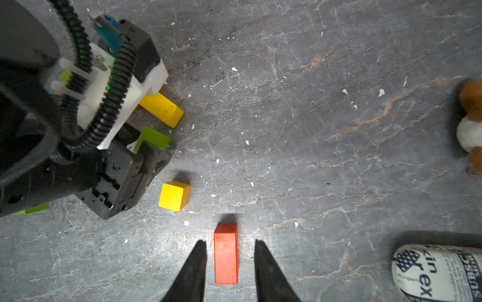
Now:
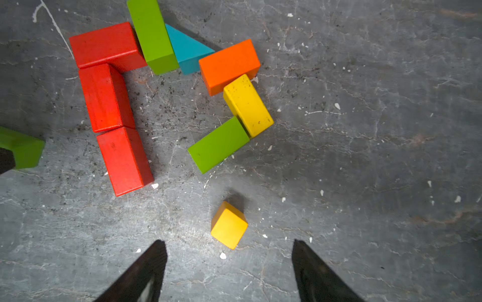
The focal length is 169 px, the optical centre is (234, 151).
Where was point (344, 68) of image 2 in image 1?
[229, 38]
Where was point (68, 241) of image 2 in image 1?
[81, 250]
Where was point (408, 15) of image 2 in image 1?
out of view
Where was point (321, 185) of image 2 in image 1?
[244, 136]
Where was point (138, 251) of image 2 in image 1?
[126, 241]
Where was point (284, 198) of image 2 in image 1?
[218, 160]
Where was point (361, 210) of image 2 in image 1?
[287, 142]
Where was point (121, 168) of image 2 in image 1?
hidden
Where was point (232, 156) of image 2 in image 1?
[167, 146]
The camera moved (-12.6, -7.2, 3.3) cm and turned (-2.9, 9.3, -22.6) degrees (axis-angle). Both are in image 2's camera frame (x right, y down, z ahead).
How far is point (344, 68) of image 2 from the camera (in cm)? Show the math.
In image 1: (229, 38)
Lens distortion: small, but non-square pixels can throw off triangulation
Depth by eye ≈ 21.8 cm
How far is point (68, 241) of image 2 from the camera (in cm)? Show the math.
In image 1: (81, 250)
Lens distortion: small, but non-square pixels can throw off triangulation
Depth by eye ≈ 18.9 cm
